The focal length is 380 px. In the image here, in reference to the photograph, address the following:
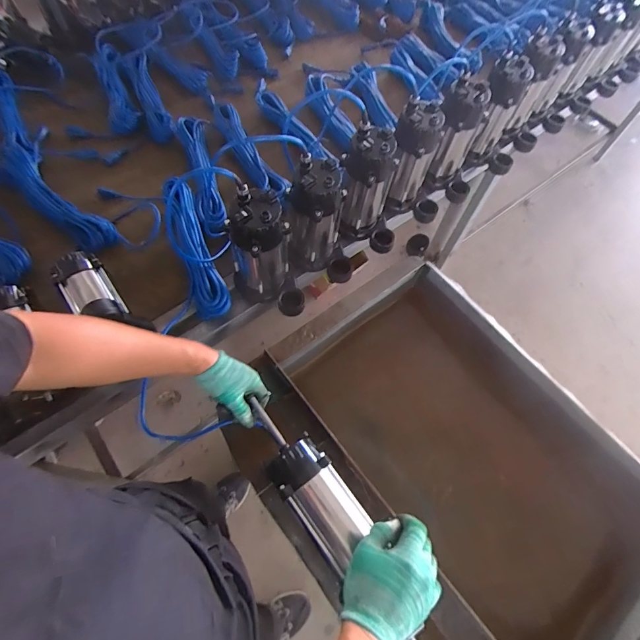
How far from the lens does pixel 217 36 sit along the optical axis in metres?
1.11

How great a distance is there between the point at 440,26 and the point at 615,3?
0.45m

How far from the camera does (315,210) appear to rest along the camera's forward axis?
0.68 m

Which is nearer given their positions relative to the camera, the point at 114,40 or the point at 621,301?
the point at 114,40

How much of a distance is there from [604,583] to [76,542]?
872 mm

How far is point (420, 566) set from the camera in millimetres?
438

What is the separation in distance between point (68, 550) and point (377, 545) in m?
0.34

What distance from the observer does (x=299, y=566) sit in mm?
1262

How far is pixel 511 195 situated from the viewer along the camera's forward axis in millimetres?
1739

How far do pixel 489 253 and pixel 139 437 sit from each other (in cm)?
172.5

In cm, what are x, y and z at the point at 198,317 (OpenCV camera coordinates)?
(-24.2, -0.5, 75.5)

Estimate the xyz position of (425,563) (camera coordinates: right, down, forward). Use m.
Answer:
(0.125, 0.290, 0.449)

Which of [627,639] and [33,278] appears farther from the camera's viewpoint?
[33,278]

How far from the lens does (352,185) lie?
774mm

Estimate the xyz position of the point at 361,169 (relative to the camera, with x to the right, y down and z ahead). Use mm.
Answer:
(80, -289, 724)

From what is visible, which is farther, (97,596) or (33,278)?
(33,278)

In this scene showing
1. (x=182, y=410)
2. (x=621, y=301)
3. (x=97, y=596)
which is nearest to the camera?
(x=97, y=596)

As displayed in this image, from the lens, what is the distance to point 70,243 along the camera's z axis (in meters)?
0.88

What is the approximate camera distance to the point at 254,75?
3.725 ft

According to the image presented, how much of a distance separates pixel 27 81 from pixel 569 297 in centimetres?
218.1

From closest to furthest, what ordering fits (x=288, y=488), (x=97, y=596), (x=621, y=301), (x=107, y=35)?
(x=97, y=596) → (x=288, y=488) → (x=107, y=35) → (x=621, y=301)

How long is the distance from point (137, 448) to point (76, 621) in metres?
1.12

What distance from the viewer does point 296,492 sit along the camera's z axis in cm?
56.1
